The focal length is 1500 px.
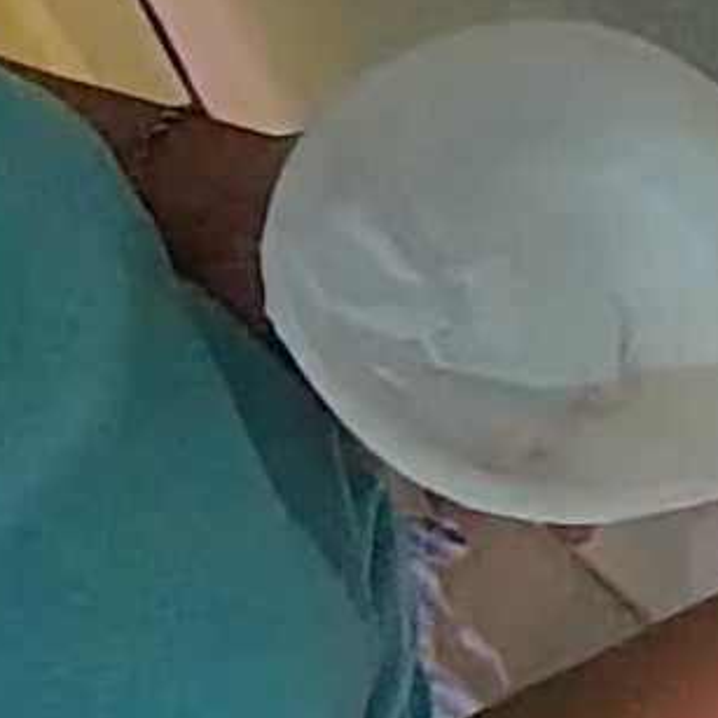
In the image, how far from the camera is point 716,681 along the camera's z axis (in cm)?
33.5

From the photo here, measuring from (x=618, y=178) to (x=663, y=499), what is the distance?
0.111m

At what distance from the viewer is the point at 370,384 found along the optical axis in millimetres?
371

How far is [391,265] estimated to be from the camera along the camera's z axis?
15.55 inches

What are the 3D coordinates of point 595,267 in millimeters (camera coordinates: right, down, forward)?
(66, -25, 413)

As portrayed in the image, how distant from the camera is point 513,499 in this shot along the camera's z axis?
0.351 m

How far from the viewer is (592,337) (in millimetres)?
407

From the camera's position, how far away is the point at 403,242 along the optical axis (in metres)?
0.398

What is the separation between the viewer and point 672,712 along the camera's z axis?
33.9cm

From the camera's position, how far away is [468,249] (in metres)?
0.405

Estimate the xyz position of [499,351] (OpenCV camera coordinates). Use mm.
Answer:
(38, -2, 401)

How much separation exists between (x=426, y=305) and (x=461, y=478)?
60 millimetres

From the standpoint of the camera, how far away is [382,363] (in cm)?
37.5

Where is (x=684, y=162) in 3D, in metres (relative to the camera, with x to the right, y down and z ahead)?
(0.092, -0.056, 0.417)
